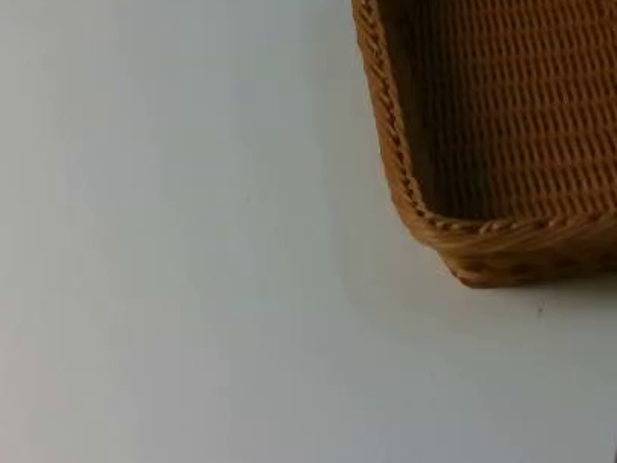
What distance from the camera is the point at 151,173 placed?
1.871 ft

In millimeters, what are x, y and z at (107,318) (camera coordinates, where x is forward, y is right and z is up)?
(503, -107, -46)

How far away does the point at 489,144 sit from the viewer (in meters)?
0.552

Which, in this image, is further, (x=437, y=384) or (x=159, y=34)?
(x=159, y=34)

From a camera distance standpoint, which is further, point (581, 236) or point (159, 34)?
point (159, 34)

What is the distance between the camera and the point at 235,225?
539 millimetres

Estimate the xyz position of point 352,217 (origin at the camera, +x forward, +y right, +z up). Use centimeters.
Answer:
(53.3, 2.5, 0.8)

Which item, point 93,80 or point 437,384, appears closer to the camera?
point 437,384

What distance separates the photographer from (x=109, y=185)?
566 mm

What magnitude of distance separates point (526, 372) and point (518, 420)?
0.027 m

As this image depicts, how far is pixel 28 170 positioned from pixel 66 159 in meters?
0.023

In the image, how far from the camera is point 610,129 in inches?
21.68

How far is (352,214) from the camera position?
535 mm

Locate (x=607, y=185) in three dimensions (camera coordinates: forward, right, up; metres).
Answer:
(0.522, 0.167, 0.026)

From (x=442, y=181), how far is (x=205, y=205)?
13.9 centimetres

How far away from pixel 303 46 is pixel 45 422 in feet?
0.999

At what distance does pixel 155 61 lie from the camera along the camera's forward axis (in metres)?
0.640

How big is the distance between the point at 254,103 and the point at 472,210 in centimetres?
16.8

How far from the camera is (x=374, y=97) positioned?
504mm

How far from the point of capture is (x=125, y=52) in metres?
0.648

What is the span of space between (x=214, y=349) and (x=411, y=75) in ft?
0.741
